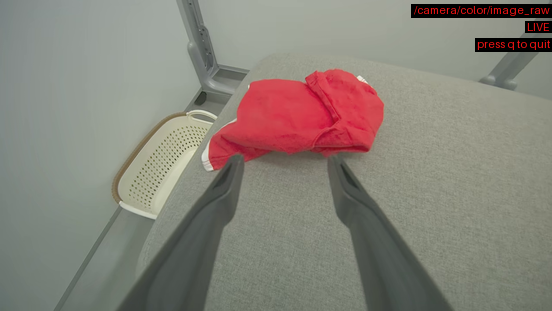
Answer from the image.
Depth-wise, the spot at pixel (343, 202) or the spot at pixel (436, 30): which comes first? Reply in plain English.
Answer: The spot at pixel (343, 202) is closer to the camera.
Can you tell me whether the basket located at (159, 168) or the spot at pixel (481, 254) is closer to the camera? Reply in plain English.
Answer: The nearer one is the spot at pixel (481, 254).
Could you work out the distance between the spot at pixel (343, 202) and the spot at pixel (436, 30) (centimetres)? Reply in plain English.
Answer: It's about 73.6 cm.
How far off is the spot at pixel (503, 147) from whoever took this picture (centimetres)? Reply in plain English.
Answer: 28.5 cm.
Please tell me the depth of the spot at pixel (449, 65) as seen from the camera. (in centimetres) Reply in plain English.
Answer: 63.0 cm, roughly.
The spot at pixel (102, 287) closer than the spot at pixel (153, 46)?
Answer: Yes.
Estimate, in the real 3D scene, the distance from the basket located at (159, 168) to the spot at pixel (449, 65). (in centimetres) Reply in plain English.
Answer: About 93.9 cm, straight-line.
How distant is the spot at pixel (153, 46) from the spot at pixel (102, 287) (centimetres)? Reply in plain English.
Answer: It comes to 60.5 cm.
